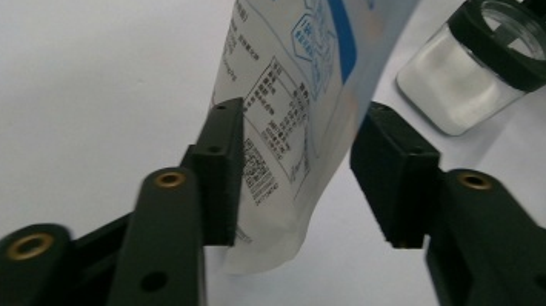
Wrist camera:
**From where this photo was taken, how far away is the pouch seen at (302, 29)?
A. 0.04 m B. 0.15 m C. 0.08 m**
C

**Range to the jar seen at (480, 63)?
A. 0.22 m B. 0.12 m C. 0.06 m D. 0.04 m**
A

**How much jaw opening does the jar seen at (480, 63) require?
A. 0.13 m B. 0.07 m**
B

